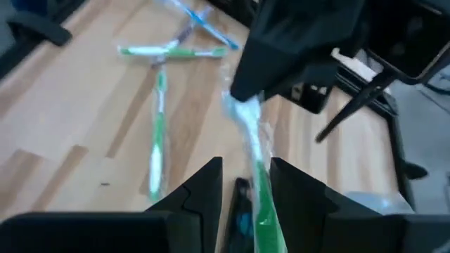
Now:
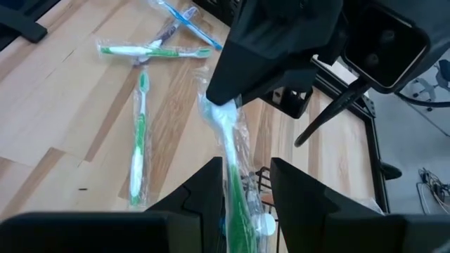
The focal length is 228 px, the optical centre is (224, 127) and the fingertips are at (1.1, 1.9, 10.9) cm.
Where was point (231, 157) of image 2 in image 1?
[257, 152]
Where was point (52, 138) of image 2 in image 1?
[76, 135]
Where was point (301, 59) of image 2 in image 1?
[322, 53]
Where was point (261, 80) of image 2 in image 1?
[283, 76]
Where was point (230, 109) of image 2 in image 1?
[253, 105]
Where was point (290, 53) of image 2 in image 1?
[311, 47]
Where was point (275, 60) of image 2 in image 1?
[297, 56]
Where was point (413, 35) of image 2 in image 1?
[443, 21]
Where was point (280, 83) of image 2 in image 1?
[300, 79]
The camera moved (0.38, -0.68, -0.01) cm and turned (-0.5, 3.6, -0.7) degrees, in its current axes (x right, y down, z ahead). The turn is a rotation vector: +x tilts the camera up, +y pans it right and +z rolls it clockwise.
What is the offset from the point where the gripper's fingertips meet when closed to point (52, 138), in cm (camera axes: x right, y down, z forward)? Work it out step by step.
In image 1: (76, 135)
Lens distortion: small
With the camera's turn undone = (76, 135) rotated by (0.5, -3.6, 0.7) degrees = (55, 131)
Disparity in y = 131 − 138 = -7 px, too small to triangulate
Depth ≈ 25.3 cm
Right of the camera ≈ -19.3 cm
Down from the camera ≈ 1.2 cm
From the fingertips = (right, down, depth) − fingertips = (-19.3, 1.2, 25.3) − (1.1, 1.9, 10.9) = (-20.4, -0.7, 14.4) cm
Between the fingers? no
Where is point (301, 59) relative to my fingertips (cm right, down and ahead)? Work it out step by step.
In image 1: (322, 53)
Lens distortion: small
With the camera's turn undone = (322, 53) rotated by (0.5, -3.6, 0.7) degrees = (307, 54)
Disparity in x = 307 − 301 = 6 px, too small to triangulate
Depth ≈ 15.0 cm
Right of the camera = (x − centre x) × depth ÷ focal length = (301 − 224) × 15.0 ÷ 228 = 5.1 cm
Down from the camera = (y − centre y) × depth ÷ focal length = (59 − 127) × 15.0 ÷ 228 = -4.5 cm
From the fingertips = (right, down, depth) − fingertips = (5.1, -4.5, 15.0) − (1.1, 1.9, 10.9) = (4.0, -6.4, 4.1) cm
Between the fingers? no
